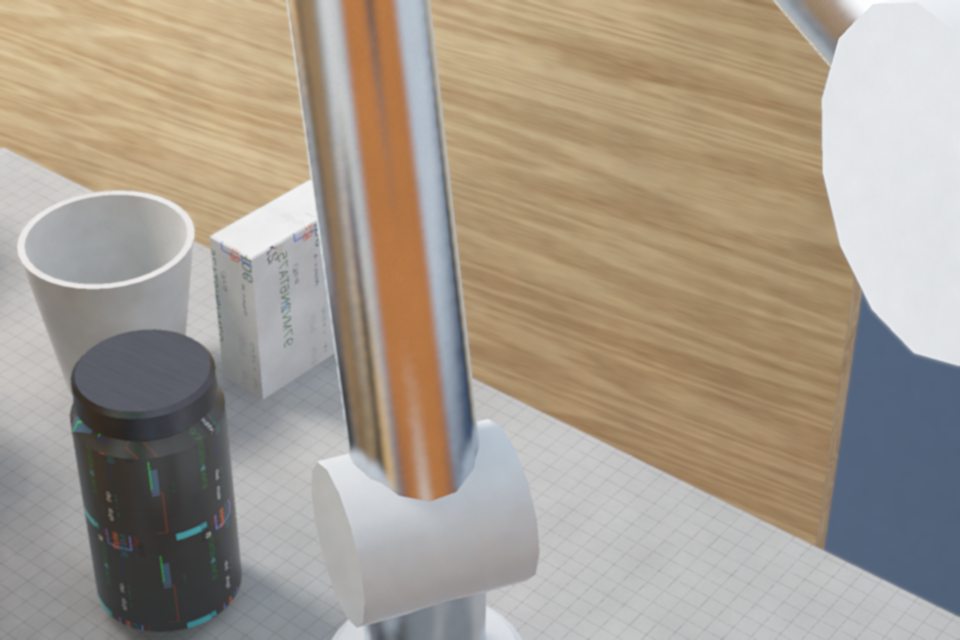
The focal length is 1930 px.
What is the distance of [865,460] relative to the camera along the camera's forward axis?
232.6 centimetres

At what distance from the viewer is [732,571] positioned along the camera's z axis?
33.19 inches

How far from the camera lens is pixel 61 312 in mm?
891

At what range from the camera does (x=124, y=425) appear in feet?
2.434

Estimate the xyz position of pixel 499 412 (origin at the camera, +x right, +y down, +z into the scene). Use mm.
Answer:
(9, 45, 931)

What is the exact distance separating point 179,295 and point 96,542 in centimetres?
15.7

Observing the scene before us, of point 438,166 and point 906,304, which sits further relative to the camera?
point 438,166

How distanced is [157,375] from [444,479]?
0.142m

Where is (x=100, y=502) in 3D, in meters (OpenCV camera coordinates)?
(-0.151, 0.073, 0.770)

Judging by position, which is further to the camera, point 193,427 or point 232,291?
point 232,291

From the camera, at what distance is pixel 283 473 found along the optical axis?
0.895 m

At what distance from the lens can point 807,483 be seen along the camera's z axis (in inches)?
48.45

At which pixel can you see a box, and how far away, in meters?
[272,294], 0.910 meters

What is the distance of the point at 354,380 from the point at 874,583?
28.7 cm

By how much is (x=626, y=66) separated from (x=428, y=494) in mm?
512

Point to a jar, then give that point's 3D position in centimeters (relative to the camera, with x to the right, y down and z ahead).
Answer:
(156, 479), at (-12.7, 6.2, 75.6)

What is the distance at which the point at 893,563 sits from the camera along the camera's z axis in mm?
2182

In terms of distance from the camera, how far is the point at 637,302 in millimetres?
1226

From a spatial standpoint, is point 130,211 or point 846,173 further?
point 130,211
